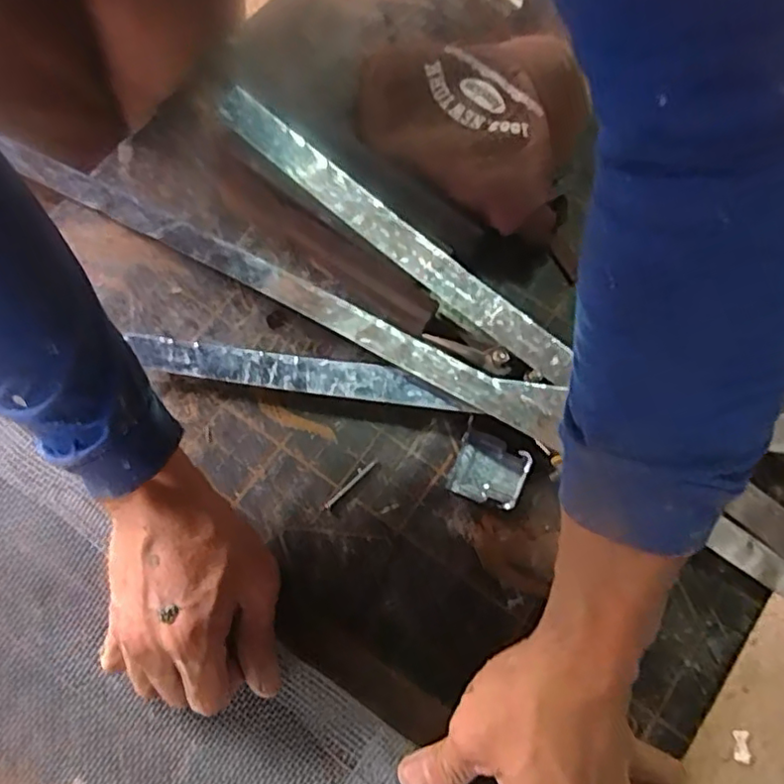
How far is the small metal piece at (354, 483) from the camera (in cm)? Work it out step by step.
Endpoints: (375, 460), (325, 512)
Physical span ≈ 5.2 cm
Span in pixels = √((375 - 325)² + (512 - 460)²) = 72 px
Focal length ≈ 620 px
Depth = focal length · physical span / span in pixels = 620 · 5.2 / 72 = 44.8 cm
